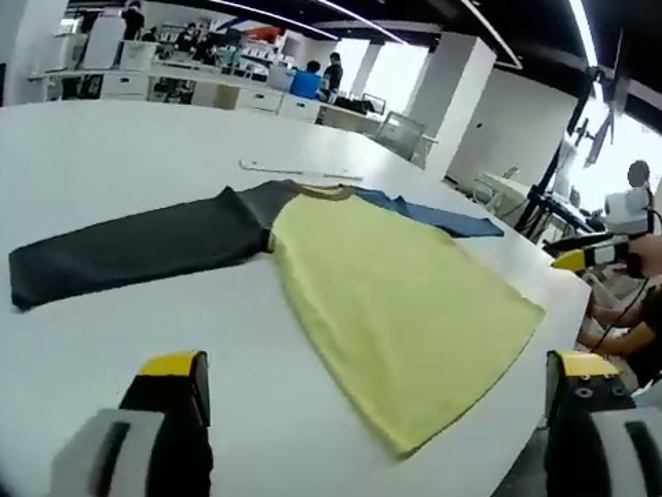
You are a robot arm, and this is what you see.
> Tell me how far into the scene the thin pale strip located at (299, 168) sits, measured from the camera. Report lengths in cm. No need to be exact.
60 cm
> Camera distance of point (417, 402) (cm)? No need to be exact.
20 cm
> How much deeper does point (471, 150) sit in the image than point (317, 295) (cm)? No need to be exact.
437 cm
> Point (299, 179) — depth (cm)? No need to be exact.
55 cm
